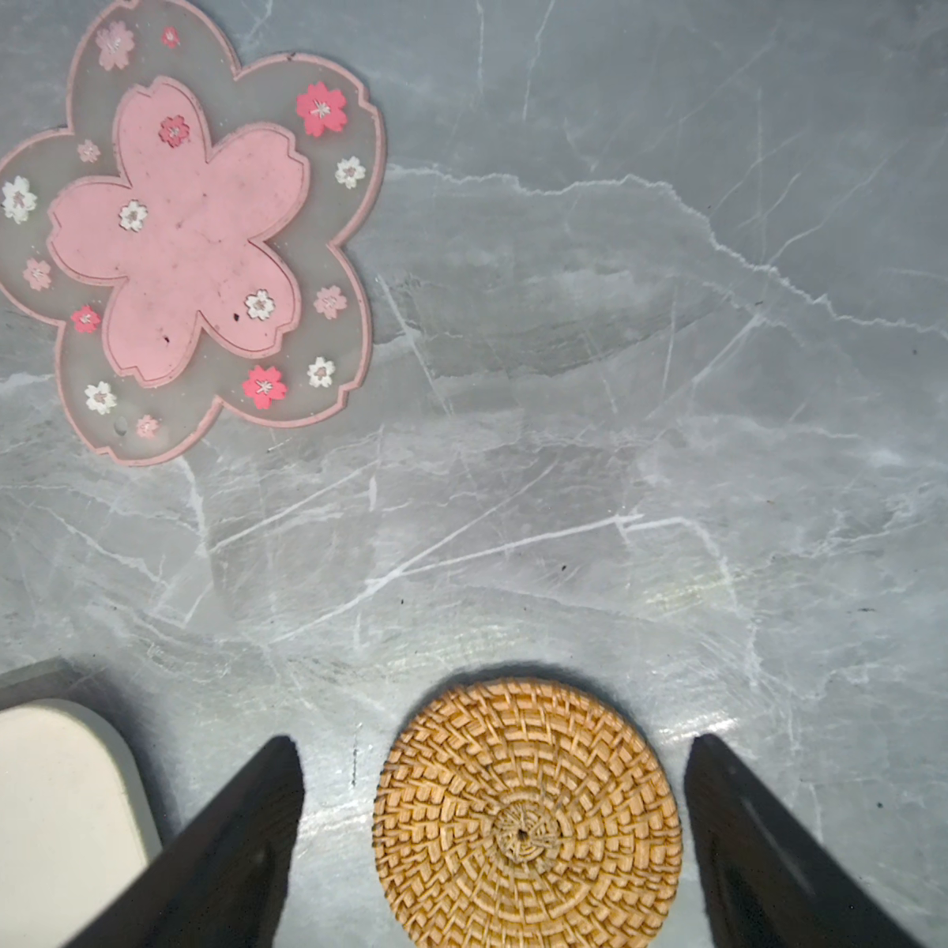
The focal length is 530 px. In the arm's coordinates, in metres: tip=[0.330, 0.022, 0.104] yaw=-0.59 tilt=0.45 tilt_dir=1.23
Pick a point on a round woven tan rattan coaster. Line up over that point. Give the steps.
Round woven tan rattan coaster: at (528, 847)
Where the gripper would land: (517, 604)
Offset right in the image ≈ 0.004 m
Offset up in the image ≈ -0.078 m
Image right, in the arm's axes = (cos(yaw), sin(yaw)) = (cos(-0.59), sin(-0.59)) = (0.831, -0.556)
Image up, in the arm's axes = (-sin(yaw), cos(yaw)) = (0.556, 0.831)
Move = offset right × image right + offset up × image up = 0.004 × (0.831, -0.556) + (-0.078) × (0.556, 0.831) = (-0.040, -0.067) m
Goal = tip + move = (0.330, 0.022) + (-0.040, -0.067) = (0.290, -0.045) m
Length of the move = √((-0.040)² + (-0.067)²) = 0.078 m
Lined up before the move (within 0.02 m)? 0.078 ≥ 0.02, so no
